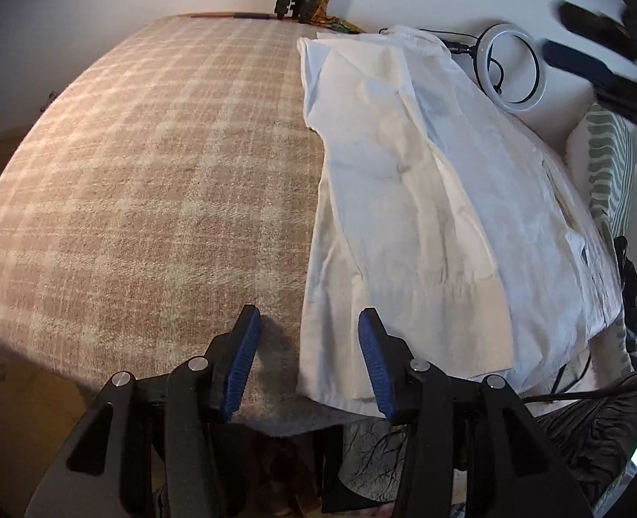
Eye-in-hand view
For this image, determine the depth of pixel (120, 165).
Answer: 13.7 cm.
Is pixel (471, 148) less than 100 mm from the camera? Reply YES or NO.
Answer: NO
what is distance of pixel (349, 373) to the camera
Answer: 12.1 cm, roughly.
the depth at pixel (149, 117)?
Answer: About 16.2 cm from the camera.
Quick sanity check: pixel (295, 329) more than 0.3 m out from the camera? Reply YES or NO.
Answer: NO
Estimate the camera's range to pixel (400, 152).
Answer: Around 19.6 cm.
